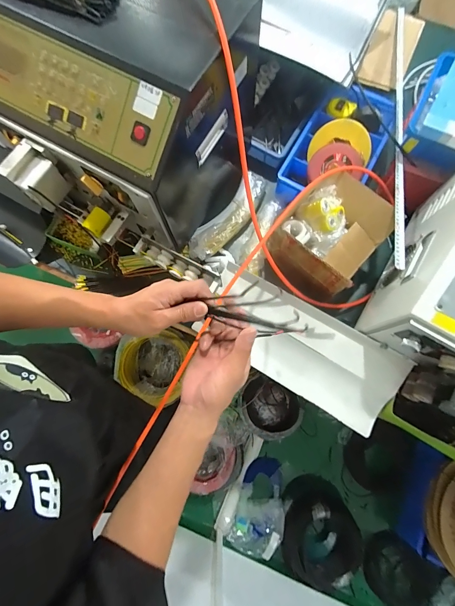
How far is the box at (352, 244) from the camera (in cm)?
65.1
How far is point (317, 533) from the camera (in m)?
1.088
